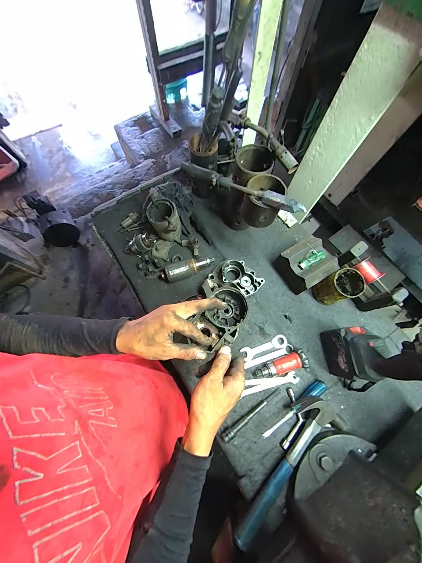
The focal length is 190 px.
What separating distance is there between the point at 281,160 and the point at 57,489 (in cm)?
58.5

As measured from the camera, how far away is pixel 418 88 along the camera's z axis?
54.8 cm

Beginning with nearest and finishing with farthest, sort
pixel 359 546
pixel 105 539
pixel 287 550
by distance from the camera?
pixel 105 539 < pixel 359 546 < pixel 287 550

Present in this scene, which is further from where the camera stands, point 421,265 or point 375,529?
point 421,265

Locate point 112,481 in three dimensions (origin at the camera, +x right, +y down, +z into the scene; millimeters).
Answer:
(-109, 220, 216)

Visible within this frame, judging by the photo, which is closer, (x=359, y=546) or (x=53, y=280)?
(x=359, y=546)

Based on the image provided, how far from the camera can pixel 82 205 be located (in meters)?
2.07

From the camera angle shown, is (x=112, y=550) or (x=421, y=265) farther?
(x=421, y=265)

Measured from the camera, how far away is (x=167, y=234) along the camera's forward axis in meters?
0.60

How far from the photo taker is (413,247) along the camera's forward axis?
1112 mm

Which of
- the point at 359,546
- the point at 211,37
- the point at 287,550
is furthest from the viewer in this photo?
the point at 211,37

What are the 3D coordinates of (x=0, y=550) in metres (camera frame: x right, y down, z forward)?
(-0.135, 0.171, 0.125)

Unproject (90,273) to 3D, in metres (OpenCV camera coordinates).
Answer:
(-0.935, -0.065, 1.512)

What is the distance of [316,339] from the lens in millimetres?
545

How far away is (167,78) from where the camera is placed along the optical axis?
75.22 inches

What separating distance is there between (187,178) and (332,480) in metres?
0.91

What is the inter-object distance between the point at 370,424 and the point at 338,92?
0.83 metres

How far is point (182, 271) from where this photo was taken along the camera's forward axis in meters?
0.57

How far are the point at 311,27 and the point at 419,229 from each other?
5.901 feet

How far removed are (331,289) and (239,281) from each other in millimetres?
234

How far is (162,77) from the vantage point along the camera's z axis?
189.6cm

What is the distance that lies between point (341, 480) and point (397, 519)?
116 millimetres

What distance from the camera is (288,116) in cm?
167.7
